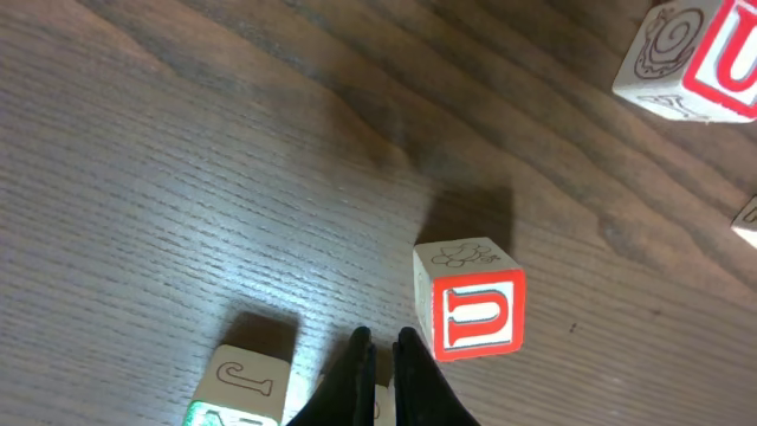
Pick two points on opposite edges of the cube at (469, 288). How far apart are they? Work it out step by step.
Actual span ≈ 4.1 cm
Edges: (464, 239), (478, 356)
Span in pixels = √((478 − 464)² + (356 − 239)²) = 118 px
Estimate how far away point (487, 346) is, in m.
0.123
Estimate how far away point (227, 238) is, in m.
0.137
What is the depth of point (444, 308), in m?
0.118
